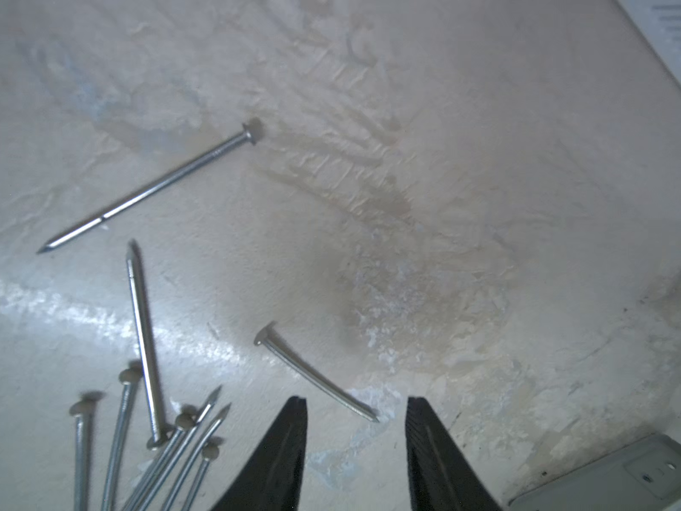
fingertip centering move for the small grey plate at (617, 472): Right: 0.18 m, down: 0.13 m
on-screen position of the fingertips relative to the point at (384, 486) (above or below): Above
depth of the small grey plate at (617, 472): 0.20 m
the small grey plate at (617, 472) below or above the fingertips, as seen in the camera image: Below
